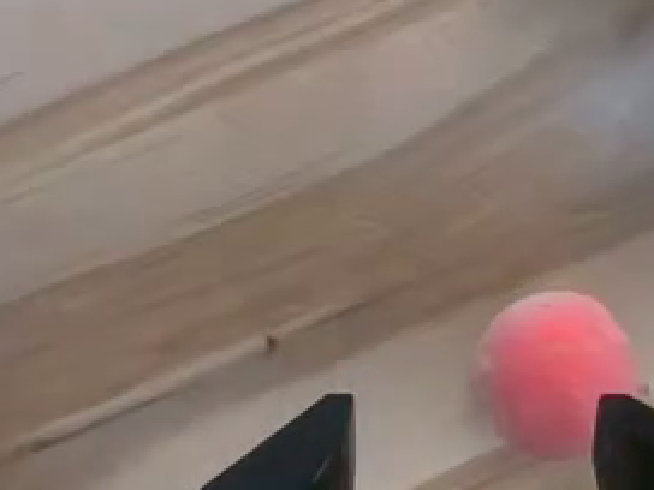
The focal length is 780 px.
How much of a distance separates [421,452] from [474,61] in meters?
0.082

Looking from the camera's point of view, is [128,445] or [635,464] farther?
[128,445]

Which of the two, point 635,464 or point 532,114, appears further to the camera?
point 532,114

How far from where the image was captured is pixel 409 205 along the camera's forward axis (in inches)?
6.18

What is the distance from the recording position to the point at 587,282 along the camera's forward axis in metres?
0.161

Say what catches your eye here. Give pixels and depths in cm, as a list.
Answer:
- small pink ball (559, 371): 16.3 cm

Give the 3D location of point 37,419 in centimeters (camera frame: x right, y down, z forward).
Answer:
(-5.7, 3.5, 16.0)

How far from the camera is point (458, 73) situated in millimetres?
153

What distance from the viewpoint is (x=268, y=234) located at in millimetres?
157

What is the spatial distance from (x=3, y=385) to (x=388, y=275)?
0.258ft

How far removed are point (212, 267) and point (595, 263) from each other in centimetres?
7.9

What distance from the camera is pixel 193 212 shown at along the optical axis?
0.155 metres

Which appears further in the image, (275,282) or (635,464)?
(275,282)

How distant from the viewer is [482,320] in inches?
6.36

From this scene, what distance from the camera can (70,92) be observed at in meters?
0.151

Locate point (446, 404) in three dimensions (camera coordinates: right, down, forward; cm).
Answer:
(2.6, 3.4, 16.4)

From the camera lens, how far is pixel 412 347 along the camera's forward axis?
0.162 metres

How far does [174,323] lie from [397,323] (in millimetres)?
45
